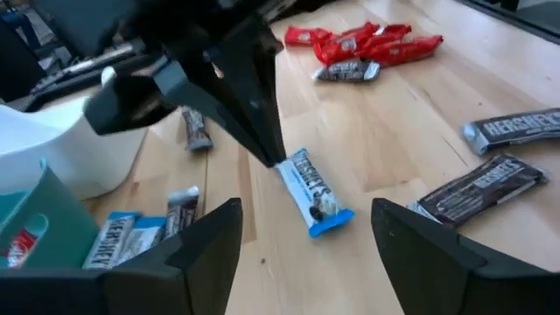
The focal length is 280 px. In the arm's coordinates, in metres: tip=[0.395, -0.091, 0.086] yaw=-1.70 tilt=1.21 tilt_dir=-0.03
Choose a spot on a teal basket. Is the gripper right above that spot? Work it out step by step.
Teal basket: pixel (44, 210)
Going straight down, the gripper lands at: (337, 302)
Offset right in the picture ≈ -0.194 m
Offset up in the picture ≈ 0.057 m
Picture right, in the arm's axes = (cos(yaw), sin(yaw)) = (cos(-1.70), sin(-1.70)) = (-0.129, -0.992)
Picture up, in the arm's axes = (-sin(yaw), cos(yaw)) = (0.992, -0.129)
Move = offset right × picture right + offset up × picture up = -0.194 × (-0.129, -0.992) + 0.057 × (0.992, -0.129) = (0.082, 0.185) m
New position = tip + move = (0.395, -0.091) + (0.082, 0.185) = (0.477, 0.094) m
Length of the move = √(0.082² + 0.185²) = 0.202 m
Lined up (within 0.02 m)? 0.202 ≥ 0.02, so no
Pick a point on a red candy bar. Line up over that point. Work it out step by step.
Red candy bar: pixel (395, 52)
Going straight down, the gripper lands at: (337, 302)
Offset right in the picture ≈ 0.104 m
Offset up in the picture ≈ 0.244 m
Picture right, in the arm's axes = (cos(yaw), sin(yaw)) = (cos(-1.70), sin(-1.70)) = (-0.129, -0.992)
Picture up, in the arm's axes = (-sin(yaw), cos(yaw)) = (0.992, -0.129)
Move = offset right × picture right + offset up × picture up = 0.104 × (-0.129, -0.992) + 0.244 × (0.992, -0.129) = (0.229, -0.135) m
New position = tip + move = (0.395, -0.091) + (0.229, -0.135) = (0.624, -0.226) m
Length of the move = √(0.229² + (-0.135)²) = 0.266 m
Lined up before the move (within 0.02 m)? 0.266 ≥ 0.02, so no
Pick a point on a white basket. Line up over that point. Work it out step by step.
White basket: pixel (74, 156)
Going straight down, the gripper lands at: (337, 302)
Offset right in the picture ≈ -0.213 m
Offset up in the picture ≈ 0.125 m
Picture right, in the arm's axes = (cos(yaw), sin(yaw)) = (cos(-1.70), sin(-1.70)) = (-0.129, -0.992)
Picture up, in the arm's axes = (-sin(yaw), cos(yaw)) = (0.992, -0.129)
Move = offset right × picture right + offset up × picture up = -0.213 × (-0.129, -0.992) + 0.125 × (0.992, -0.129) = (0.151, 0.195) m
New position = tip + move = (0.395, -0.091) + (0.151, 0.195) = (0.546, 0.104) m
Length of the move = √(0.151² + 0.195²) = 0.247 m
Lined up before the move (within 0.02 m)? 0.247 ≥ 0.02, so no
